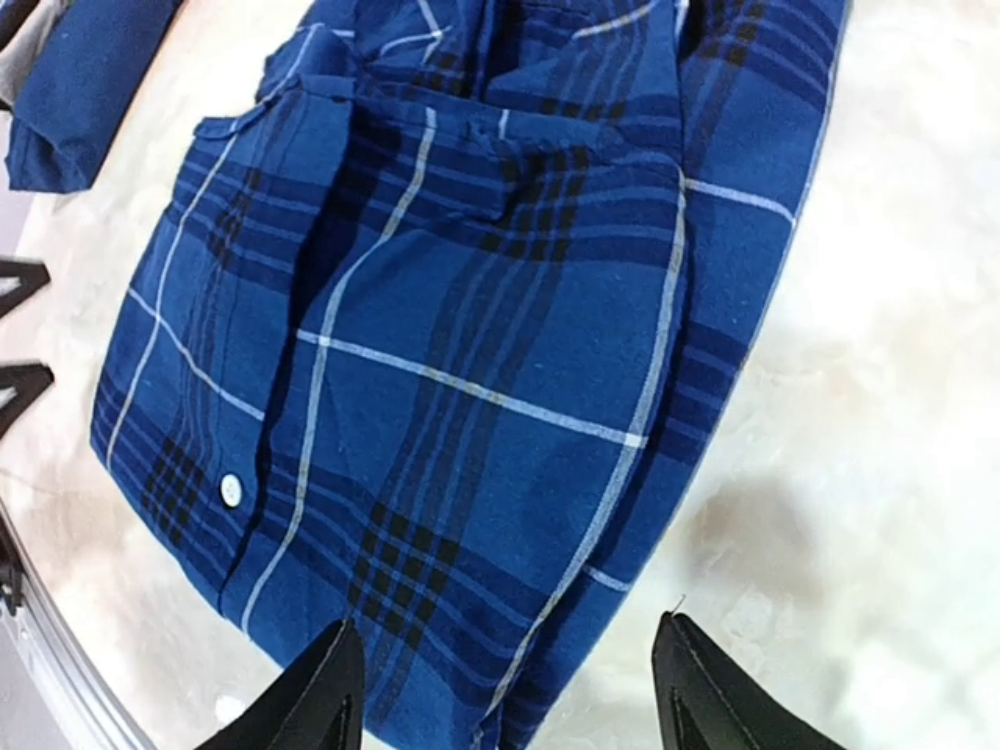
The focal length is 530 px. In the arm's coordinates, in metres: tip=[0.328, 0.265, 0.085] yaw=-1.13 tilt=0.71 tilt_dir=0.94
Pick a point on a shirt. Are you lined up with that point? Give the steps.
Shirt: pixel (442, 308)
Spot straight below the gripper: (565, 600)
Gap right in the picture ≈ -0.037 m
Gap up in the picture ≈ 0.084 m
Picture right, in the arm's axes = (cos(yaw), sin(yaw)) = (cos(-1.13), sin(-1.13)) = (0.427, -0.904)
Picture up, in the arm's axes = (-sin(yaw), cos(yaw)) = (0.904, 0.427)
Move = gap right × picture right + gap up × picture up = -0.037 × (0.427, -0.904) + 0.084 × (0.904, 0.427) = (0.060, 0.069) m
New position = tip + move = (0.328, 0.265) + (0.060, 0.069) = (0.388, 0.334) m
Distance to move = √(0.060² + 0.069²) = 0.091 m
Lined up (within 0.02 m)? 0.091 ≥ 0.02, so no
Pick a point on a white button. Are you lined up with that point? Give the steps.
White button: pixel (230, 488)
Spot straight below the gripper: (565, 600)
Gap right in the picture ≈ -0.133 m
Gap up in the picture ≈ 0.026 m
Picture right, in the arm's axes = (cos(yaw), sin(yaw)) = (cos(-1.13), sin(-1.13)) = (0.427, -0.904)
Picture up, in the arm's axes = (-sin(yaw), cos(yaw)) = (0.904, 0.427)
Move = gap right × picture right + gap up × picture up = -0.133 × (0.427, -0.904) + 0.026 × (0.904, 0.427) = (-0.033, 0.131) m
New position = tip + move = (0.328, 0.265) + (-0.033, 0.131) = (0.295, 0.396) m
Distance to move = √((-0.033)² + 0.131²) = 0.135 m
Lined up (within 0.02 m)? 0.135 ≥ 0.02, so no
